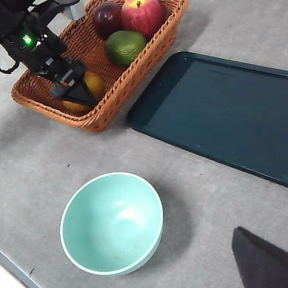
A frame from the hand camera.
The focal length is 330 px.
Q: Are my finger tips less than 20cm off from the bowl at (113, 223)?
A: No
